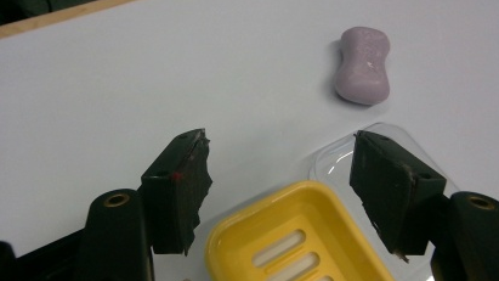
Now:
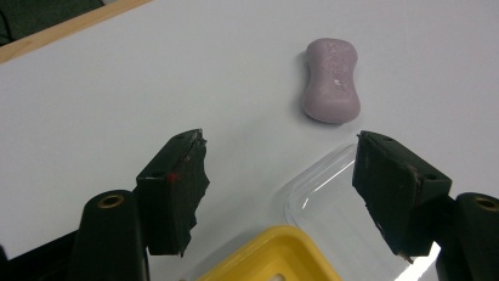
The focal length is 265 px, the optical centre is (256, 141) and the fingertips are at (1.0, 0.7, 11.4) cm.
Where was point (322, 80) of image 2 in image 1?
[355, 62]
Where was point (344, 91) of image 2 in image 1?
[375, 73]
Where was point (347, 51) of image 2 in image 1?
[381, 39]
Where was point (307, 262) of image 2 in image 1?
[329, 217]
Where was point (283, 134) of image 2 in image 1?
[313, 109]
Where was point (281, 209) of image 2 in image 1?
[305, 172]
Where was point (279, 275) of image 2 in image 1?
[299, 231]
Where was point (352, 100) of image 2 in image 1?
[383, 82]
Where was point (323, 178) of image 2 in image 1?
[344, 151]
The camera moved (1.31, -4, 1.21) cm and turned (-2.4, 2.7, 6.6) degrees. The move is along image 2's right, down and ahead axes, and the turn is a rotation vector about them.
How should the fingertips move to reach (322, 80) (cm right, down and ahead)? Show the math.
Same point in image 1: (355, 62)
Lens distortion: small
Corrected for the turn = (355, 62) rotated by (2.4, -2.7, -6.6) degrees = (332, 41)
Parallax in y = 41 - 80 = -39 px
Pixels from centre = 41 - 141 = -100 px
Depth = (focal length · move down - pixels from centre · move ahead) / parallax = (265 · (-4) - (-100) · 1.21) / (-39) = (-1060 - (-121)) / (-39) = -939 / (-39) = 24.1 cm
Right of the camera = (x - centre x) · depth / focal length = (322 - 256) · 24.1 / 265 = 6.0 cm
Down from the camera = (y - centre y) · depth / focal length = (80 - 141) · 24.1 / 265 = -5.5 cm
From the fingertips = (right, down, depth) - fingertips = (6.0, -5.5, 24.1) - (1.0, 0.7, 11.4) = (5.0, -6.2, 12.7) cm
Would the fingertips close on that exact spot? no
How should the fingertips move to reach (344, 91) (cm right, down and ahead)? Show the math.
Same point in image 1: (375, 73)
Lens distortion: small
Corrected for the turn = (375, 73) rotated by (2.4, -2.7, -6.6) degrees = (353, 50)
Parallax in y = 50 - 91 = -41 px
Pixels from centre = 50 - 141 = -91 px
Depth = (focal length · move down - pixels from centre · move ahead) / parallax = (265 · (-4) - (-91) · 1.21) / (-41) = (-1060 - (-110.11)) / (-41) = -949.89 / (-41) = 23.2 cm
Right of the camera = (x - centre x) · depth / focal length = (344 - 256) · 23.2 / 265 = 7.7 cm
Down from the camera = (y - centre y) · depth / focal length = (91 - 141) · 23.2 / 265 = -4.4 cm
From the fingertips = (right, down, depth) - fingertips = (7.7, -4.4, 23.2) - (1.0, 0.7, 11.4) = (6.7, -5.1, 11.8) cm
Would the fingertips close on that exact spot? no
